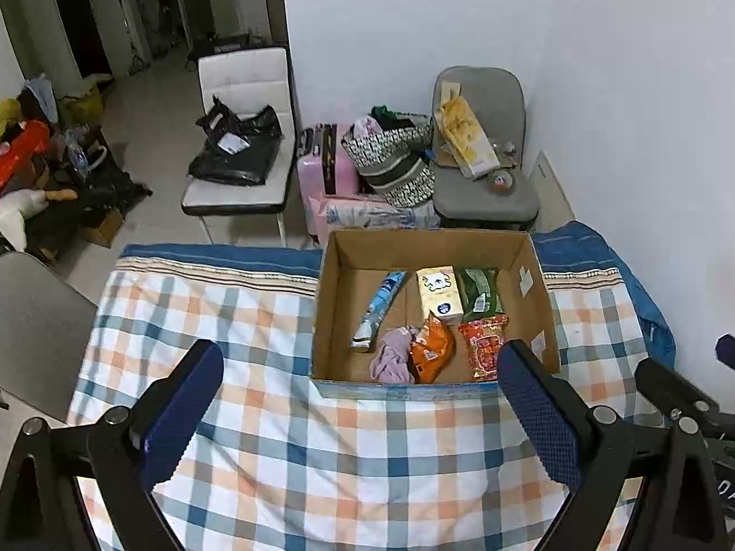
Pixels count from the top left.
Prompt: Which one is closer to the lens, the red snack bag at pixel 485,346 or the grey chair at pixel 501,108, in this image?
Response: The red snack bag.

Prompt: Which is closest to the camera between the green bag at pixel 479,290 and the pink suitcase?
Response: The green bag.

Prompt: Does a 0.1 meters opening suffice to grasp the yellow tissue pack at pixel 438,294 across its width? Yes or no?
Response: Yes.

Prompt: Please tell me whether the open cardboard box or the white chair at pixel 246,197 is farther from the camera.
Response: The white chair.

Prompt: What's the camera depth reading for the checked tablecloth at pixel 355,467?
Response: Approximately 0.406 meters.

